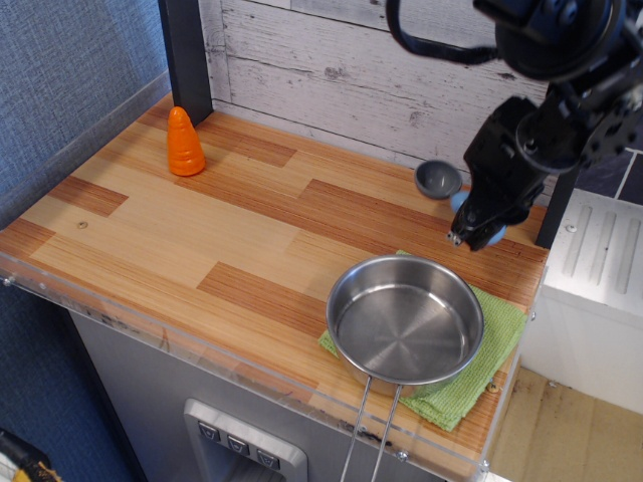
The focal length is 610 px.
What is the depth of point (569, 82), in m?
0.270
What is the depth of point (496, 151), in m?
0.370
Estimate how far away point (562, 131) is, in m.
0.326
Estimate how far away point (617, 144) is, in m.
0.331
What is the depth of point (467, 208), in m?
0.378
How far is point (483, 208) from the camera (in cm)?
37.9
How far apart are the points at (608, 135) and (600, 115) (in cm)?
1.1
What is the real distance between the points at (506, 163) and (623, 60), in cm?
11.2
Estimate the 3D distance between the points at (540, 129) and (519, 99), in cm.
3.5
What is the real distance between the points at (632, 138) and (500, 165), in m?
0.074
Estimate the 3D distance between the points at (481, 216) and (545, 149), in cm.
5.6
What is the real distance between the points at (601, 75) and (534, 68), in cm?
4.6
